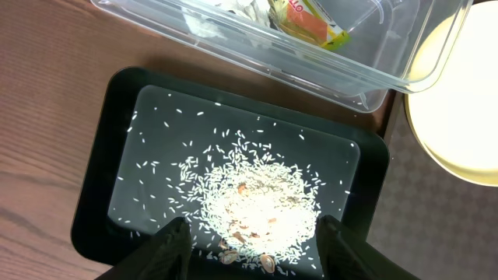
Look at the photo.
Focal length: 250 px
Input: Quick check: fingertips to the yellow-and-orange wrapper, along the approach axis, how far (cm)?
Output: 21.0 centimetres
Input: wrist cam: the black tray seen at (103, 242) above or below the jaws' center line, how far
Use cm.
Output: down: 13.8 centimetres
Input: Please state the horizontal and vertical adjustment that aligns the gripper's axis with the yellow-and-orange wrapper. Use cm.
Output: right: 5.0 centimetres, up: 7.3 centimetres
